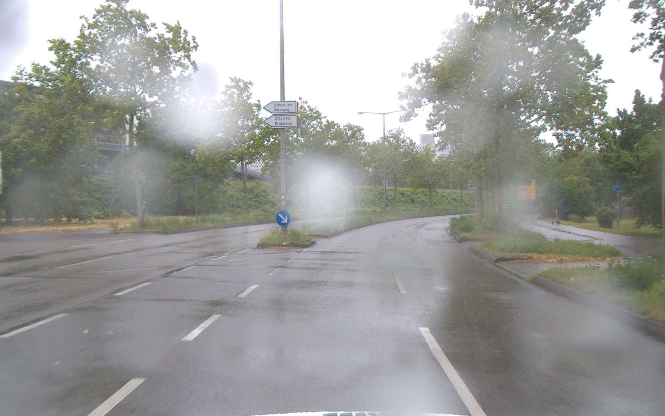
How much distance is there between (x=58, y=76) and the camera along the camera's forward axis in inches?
1066

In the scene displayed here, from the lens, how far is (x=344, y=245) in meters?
21.1

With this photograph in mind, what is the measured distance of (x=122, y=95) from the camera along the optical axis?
83.7ft

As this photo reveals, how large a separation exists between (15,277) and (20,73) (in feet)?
58.3

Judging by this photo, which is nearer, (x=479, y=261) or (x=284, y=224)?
(x=479, y=261)

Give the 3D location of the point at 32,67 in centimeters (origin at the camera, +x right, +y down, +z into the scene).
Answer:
(-1396, -598, 2551)

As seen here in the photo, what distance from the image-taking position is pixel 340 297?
30.2ft

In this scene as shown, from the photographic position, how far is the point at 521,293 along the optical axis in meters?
10.1

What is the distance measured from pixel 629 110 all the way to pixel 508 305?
42769mm

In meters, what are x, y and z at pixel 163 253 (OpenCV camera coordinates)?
(-5.12, 1.36, 16.43)

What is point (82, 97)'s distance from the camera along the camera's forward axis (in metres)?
27.7

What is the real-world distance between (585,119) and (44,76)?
80.0 feet

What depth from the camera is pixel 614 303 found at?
862 centimetres

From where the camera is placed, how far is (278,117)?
20928 mm

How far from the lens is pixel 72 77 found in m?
26.1

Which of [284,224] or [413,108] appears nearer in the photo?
[284,224]

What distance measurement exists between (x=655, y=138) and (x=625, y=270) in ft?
53.7

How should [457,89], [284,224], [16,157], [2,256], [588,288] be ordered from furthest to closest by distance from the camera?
[16,157]
[457,89]
[284,224]
[2,256]
[588,288]

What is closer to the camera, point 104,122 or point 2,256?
point 2,256

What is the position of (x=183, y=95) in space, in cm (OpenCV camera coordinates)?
(-763, -513, 2763)

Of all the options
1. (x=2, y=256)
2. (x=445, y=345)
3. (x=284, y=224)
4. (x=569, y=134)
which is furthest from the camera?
(x=569, y=134)

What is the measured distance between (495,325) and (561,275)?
4.66m

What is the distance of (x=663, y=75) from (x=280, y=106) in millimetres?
13260
